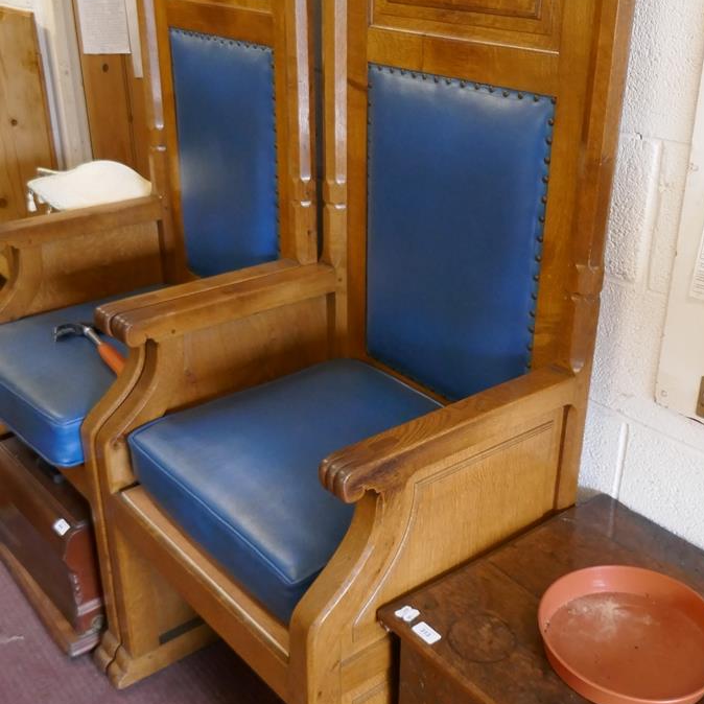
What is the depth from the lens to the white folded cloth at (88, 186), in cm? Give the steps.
Edge pixels: (26, 201), (150, 182)
Actual span across the line of sight ≈ 31.5 cm
Span in the image = √((150 - 26)² + (201 - 182)²) = 125 px
Focal length ≈ 900 px
Depth = focal length · actual span / span in the image = 900 · 31.5 / 125 = 226.8 cm
